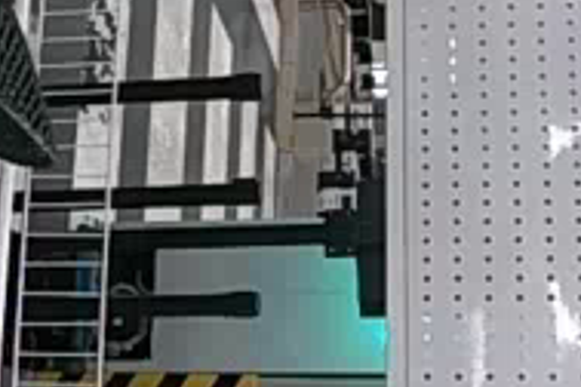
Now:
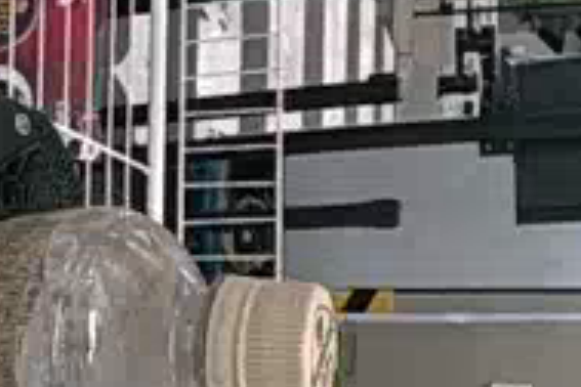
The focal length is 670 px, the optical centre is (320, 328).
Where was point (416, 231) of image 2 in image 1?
[274, 321]
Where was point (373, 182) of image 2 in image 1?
[232, 276]
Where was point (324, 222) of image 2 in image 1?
[189, 311]
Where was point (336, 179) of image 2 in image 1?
[206, 269]
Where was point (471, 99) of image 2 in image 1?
[349, 194]
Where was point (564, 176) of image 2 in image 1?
hidden
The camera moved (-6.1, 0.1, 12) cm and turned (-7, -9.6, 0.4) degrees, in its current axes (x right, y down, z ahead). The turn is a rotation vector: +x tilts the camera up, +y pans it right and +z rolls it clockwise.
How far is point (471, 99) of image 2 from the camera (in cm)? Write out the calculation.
Same point in image 1: (349, 194)
Lens distortion: small
With the camera's turn undone = (349, 194) rotated by (7, 9.6, -0.4) degrees = (465, 101)
Parallax in x = 465 − 471 = -6 px, too small to triangulate
Depth ≈ 836.1 cm
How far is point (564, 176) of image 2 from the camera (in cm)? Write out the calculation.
Same point in image 1: hidden, so can't triangulate
Depth ≈ 135.8 cm
